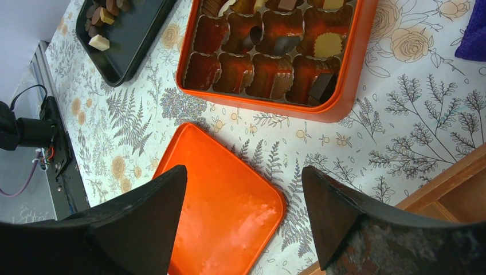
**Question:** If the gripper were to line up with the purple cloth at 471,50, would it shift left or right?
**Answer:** right

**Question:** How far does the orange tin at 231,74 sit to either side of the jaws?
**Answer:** 1.5 cm to the left

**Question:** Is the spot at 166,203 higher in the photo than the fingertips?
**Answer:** no

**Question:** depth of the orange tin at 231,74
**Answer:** 28.3 cm

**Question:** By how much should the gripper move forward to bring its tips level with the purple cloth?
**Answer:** 8.3 cm

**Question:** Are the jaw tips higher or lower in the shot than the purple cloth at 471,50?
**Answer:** lower

